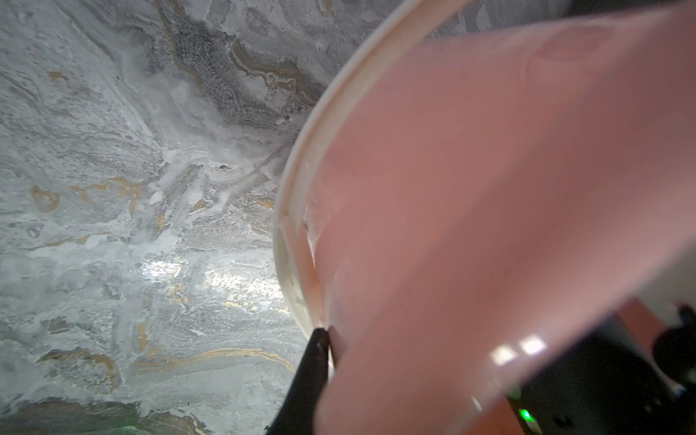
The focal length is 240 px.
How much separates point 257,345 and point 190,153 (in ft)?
0.54

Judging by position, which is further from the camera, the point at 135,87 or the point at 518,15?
the point at 518,15

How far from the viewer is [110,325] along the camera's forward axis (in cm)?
18.0

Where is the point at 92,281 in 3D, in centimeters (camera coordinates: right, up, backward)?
(-17.6, -5.0, -17.1)

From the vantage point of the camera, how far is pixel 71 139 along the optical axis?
0.15 metres

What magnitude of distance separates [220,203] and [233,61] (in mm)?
99

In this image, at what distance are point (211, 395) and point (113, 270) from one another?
0.13 metres

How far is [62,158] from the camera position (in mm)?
154

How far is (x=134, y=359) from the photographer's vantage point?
190mm

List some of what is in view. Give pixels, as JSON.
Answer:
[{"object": "pink wall", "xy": [489, 187]}]

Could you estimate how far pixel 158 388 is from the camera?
0.20 metres

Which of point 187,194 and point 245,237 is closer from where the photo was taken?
point 187,194

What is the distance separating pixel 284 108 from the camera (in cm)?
19.3

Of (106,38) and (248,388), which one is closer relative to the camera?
(106,38)

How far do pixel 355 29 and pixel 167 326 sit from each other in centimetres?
27.0

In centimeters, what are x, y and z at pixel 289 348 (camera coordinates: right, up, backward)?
(-5.2, -12.9, -23.6)

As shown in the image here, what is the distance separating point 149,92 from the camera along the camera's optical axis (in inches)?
6.45

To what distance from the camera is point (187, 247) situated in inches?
7.42
